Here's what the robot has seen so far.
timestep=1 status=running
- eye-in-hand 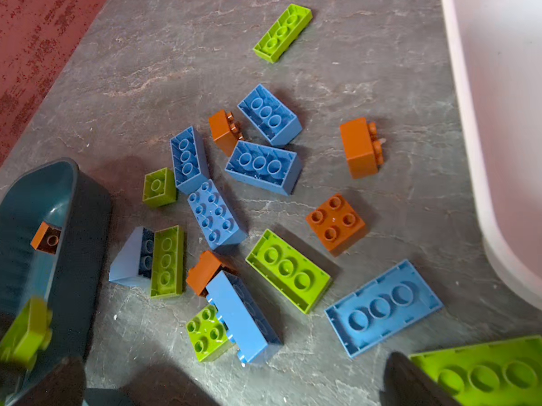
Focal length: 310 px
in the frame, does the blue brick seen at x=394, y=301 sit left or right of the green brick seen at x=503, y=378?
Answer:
Left.
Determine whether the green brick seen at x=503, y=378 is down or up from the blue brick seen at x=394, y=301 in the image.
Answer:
Down.
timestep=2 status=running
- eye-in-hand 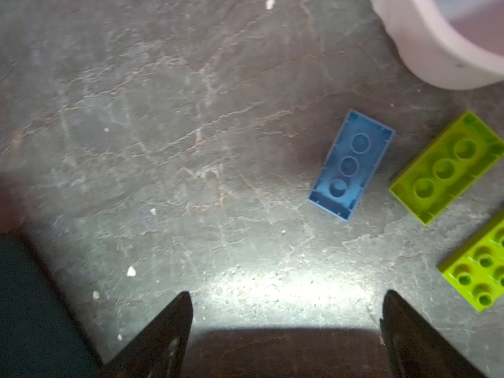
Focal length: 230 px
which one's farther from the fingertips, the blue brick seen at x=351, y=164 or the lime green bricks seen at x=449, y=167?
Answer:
The lime green bricks.
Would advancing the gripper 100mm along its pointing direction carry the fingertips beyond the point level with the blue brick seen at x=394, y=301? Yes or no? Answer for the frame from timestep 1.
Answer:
Yes.
